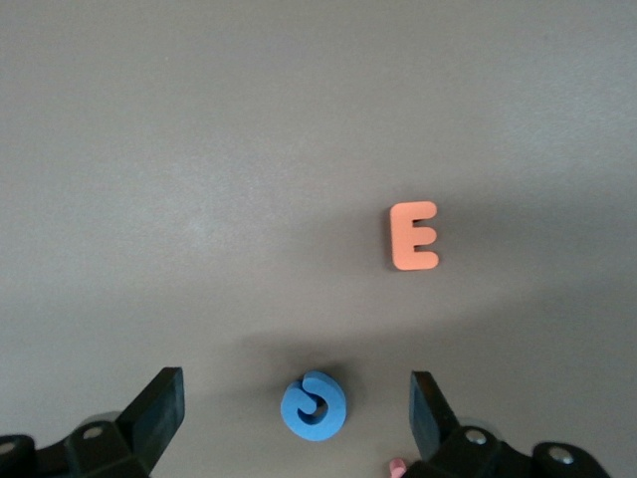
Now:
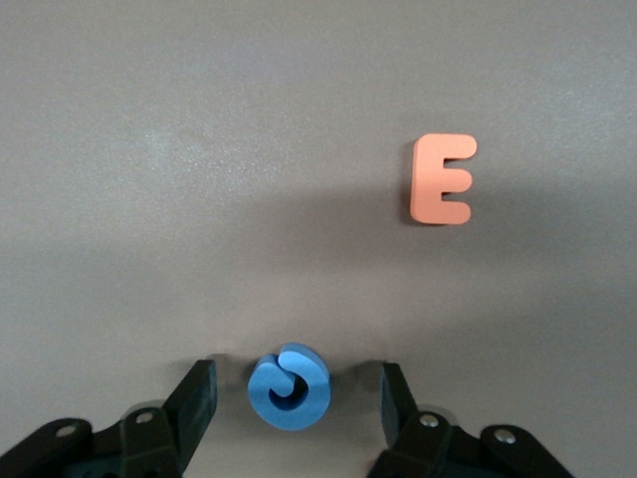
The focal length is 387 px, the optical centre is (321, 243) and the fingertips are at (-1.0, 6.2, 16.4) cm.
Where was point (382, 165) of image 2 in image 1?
[367, 228]
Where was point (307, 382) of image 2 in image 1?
[326, 401]
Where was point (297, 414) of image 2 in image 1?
[321, 427]
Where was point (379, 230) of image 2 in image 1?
[370, 277]
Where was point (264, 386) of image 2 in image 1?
[293, 407]
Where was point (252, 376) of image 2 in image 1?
[283, 399]
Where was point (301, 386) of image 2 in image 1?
[322, 404]
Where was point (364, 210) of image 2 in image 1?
[357, 263]
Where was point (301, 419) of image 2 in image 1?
[324, 431]
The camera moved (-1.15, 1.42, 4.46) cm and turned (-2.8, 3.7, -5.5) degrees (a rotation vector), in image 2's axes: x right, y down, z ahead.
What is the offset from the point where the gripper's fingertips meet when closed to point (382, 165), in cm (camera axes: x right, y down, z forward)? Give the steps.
Same point in image 1: (367, 228)
Lens distortion: small
Without the rotation = (367, 228) rotated by (2.8, -3.7, 5.5) degrees = (344, 212)
Parallax in y = 212 − 165 = 47 px
Pixels from centre = 212 − 243 = -31 px
Depth = (focal length × move down − pixels from centre × move ahead) / parallax = (387 × 1.42 − (-31) × 4.46) / 47 = (549.54 − (-138.26)) / 47 = 687.8 / 47 = 14.6 cm
Right of the camera = (x − centre x) × depth / focal length = (382 − 321) × 14.6 / 387 = 2.3 cm
Down from the camera = (y − centre y) × depth / focal length = (165 − 243) × 14.6 / 387 = -2.9 cm
From the fingertips = (right, down, depth) − fingertips = (2.3, -2.9, 14.6) − (-1.0, 6.2, 16.4) = (3.3, -9.1, -1.8) cm
Between the fingers? no
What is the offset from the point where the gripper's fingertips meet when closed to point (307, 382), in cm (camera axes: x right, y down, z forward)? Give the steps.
Same point in image 1: (326, 401)
Lens distortion: small
Without the rotation = (326, 401) rotated by (2.8, -3.7, 5.5) degrees = (287, 378)
Parallax in x = 287 − 307 = -20 px
Pixels from centre = 287 − 321 = -34 px
Depth = (focal length × move right − pixels from centre × move ahead) / parallax = (387 × (-1.15) − (-34) × 4.46) / (-20) = (-445.05 − (-151.64)) / (-20) = -293.41 / (-20) = 14.7 cm
Right of the camera = (x − centre x) × depth / focal length = (307 − 321) × 14.7 / 387 = -0.5 cm
Down from the camera = (y − centre y) × depth / focal length = (382 − 243) × 14.7 / 387 = 5.3 cm
From the fingertips = (right, down, depth) − fingertips = (-0.5, 5.3, 14.7) − (-1.0, 6.2, 16.4) = (0.5, -0.9, -1.7) cm
Between the fingers? maybe
